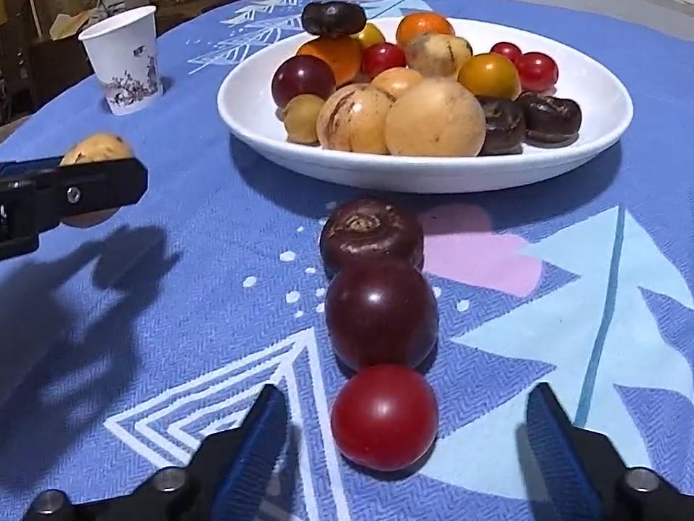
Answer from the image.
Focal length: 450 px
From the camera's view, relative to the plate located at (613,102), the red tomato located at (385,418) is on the left.
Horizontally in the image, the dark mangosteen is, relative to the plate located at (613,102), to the left.
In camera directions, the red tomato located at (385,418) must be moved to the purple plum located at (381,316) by 0.00 m left, 0.03 m up and 0.02 m forward.
